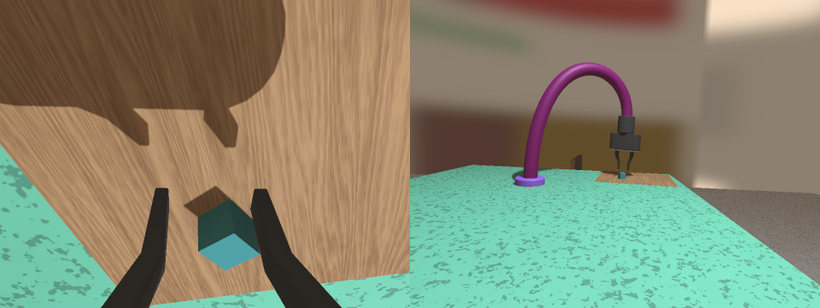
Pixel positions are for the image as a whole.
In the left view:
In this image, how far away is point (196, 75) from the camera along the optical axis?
119mm

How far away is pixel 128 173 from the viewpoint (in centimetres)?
15.0

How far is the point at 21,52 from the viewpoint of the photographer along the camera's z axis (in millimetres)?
111

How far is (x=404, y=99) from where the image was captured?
0.13m

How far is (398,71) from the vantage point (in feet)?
0.40

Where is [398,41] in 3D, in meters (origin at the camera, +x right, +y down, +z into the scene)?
(0.071, -0.042, 0.115)

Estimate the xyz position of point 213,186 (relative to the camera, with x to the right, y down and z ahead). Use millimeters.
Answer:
(4, 17, 157)

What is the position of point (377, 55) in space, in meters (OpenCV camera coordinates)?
(0.065, -0.038, 0.117)

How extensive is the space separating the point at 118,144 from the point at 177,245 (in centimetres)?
8.2

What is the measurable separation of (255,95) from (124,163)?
7.1 cm

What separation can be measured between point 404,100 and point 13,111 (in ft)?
0.55

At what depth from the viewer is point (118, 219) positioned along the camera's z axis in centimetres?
17.1

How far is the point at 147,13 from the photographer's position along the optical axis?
0.10 m

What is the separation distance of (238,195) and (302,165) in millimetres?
36

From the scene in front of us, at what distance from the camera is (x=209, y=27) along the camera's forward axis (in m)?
0.11

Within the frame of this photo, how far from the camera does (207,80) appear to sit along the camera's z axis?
12.1 centimetres

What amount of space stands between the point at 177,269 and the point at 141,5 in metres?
0.17
